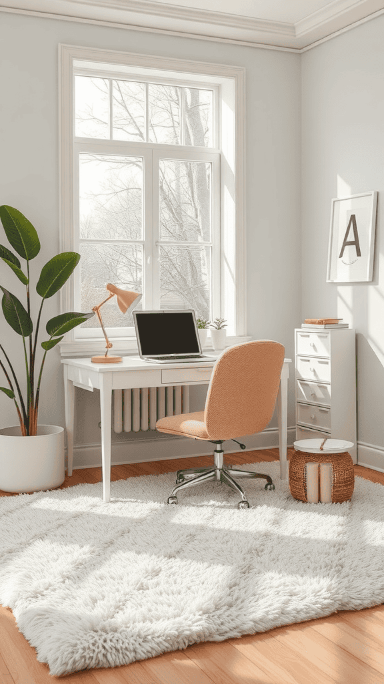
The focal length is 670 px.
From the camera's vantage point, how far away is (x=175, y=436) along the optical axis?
15.0 ft

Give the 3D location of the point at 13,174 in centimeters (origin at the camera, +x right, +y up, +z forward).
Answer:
(-108, 100, 404)

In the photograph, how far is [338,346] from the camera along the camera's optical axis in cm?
422

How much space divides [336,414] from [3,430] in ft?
6.65

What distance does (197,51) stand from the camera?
4.54 meters

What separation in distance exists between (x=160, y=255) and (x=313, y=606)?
285 cm

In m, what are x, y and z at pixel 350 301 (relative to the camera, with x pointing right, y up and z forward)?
(1.05, 0.27, 4.44)

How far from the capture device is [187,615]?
2104 millimetres

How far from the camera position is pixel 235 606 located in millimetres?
2191

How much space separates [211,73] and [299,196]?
106 cm

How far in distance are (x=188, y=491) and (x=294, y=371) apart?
156 centimetres

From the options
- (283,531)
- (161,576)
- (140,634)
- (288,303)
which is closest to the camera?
(140,634)

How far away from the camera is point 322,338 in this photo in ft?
14.0

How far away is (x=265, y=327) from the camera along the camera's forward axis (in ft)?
15.9

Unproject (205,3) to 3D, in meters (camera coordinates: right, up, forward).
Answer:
(0.08, 2.08, 4.13)

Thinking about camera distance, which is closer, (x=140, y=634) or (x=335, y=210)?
(x=140, y=634)

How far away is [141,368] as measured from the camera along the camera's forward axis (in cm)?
356

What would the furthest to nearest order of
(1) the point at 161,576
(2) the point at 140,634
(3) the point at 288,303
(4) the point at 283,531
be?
(3) the point at 288,303, (4) the point at 283,531, (1) the point at 161,576, (2) the point at 140,634

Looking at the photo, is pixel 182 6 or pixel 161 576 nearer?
pixel 161 576

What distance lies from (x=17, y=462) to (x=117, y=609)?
1.72 metres

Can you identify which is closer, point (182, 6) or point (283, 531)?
point (283, 531)

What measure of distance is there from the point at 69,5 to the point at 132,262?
1582 mm

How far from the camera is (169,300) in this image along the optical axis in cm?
463
